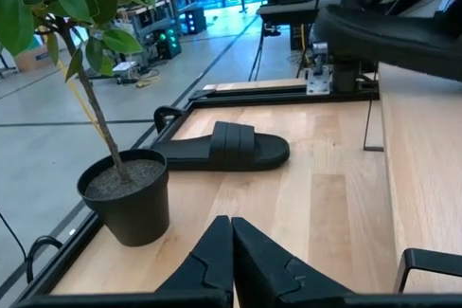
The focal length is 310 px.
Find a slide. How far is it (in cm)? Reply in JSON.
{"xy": [223, 150], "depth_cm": 51.0}
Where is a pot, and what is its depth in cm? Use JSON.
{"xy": [126, 193], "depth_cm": 38.2}
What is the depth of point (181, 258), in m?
0.391
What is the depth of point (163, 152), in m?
0.576
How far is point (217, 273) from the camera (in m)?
0.065
